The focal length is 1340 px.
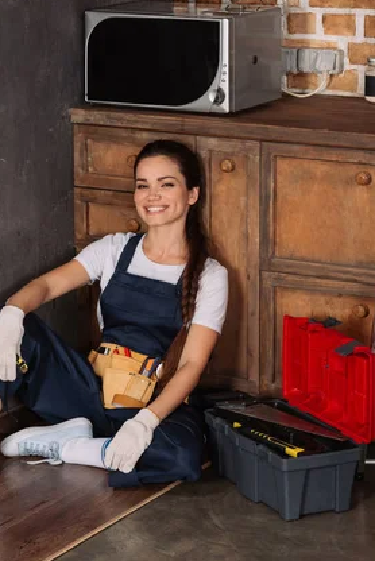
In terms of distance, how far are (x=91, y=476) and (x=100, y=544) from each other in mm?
405

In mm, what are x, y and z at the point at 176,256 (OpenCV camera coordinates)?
(-34, -70, 3965)

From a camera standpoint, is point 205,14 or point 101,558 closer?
point 101,558

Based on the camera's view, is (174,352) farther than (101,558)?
Yes

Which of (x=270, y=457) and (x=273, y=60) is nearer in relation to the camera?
(x=270, y=457)

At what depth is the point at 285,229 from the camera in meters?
3.92

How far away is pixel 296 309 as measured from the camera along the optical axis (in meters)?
3.97

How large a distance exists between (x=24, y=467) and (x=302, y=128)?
125 centimetres

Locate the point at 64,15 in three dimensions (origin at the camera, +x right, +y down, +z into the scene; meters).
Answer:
(-0.37, -0.80, 4.07)

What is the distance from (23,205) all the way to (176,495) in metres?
0.99

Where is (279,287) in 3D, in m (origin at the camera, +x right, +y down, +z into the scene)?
(0.27, 0.02, 3.97)

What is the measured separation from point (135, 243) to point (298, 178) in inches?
20.9

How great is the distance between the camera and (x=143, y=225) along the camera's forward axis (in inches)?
164

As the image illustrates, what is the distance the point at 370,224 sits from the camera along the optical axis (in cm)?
380

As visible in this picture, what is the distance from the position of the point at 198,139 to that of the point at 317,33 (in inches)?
26.1

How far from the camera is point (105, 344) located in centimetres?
396

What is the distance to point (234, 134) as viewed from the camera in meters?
3.93

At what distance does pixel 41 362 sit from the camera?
385 cm

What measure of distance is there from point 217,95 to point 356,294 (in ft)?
2.37

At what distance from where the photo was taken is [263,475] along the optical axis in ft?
11.7

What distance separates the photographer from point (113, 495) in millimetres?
3625
